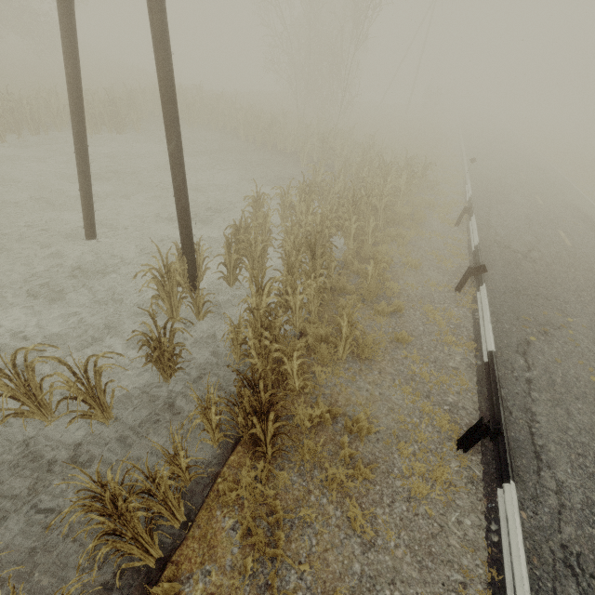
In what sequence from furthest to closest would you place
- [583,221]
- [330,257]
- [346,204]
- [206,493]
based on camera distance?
[583,221] > [346,204] > [330,257] > [206,493]

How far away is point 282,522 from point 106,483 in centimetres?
217

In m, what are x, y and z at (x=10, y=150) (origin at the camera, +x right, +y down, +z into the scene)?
(-12.41, -6.38, 12.88)

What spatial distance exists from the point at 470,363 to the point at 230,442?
17.5 feet

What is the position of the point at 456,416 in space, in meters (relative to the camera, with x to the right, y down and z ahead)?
(2.98, 2.23, 5.56)

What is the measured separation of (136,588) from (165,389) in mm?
2721

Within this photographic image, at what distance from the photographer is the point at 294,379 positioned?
5398 mm

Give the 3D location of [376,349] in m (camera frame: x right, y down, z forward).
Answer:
(1.66, 1.08, 6.21)

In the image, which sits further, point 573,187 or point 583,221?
point 573,187

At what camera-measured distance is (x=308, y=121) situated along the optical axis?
77.5 ft

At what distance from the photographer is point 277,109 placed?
2645 cm

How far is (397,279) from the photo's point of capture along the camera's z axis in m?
8.85

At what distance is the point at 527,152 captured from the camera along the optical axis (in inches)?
1089

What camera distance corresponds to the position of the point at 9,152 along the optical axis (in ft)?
41.8

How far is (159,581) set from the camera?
356 cm

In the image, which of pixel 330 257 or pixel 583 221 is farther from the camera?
pixel 583 221

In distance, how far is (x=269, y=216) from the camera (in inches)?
345

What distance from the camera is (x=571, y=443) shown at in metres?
5.23

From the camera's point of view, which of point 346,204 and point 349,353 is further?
point 346,204

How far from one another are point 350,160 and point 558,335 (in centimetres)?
1166

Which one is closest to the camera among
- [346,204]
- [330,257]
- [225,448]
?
[225,448]

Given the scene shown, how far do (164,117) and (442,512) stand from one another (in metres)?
7.69
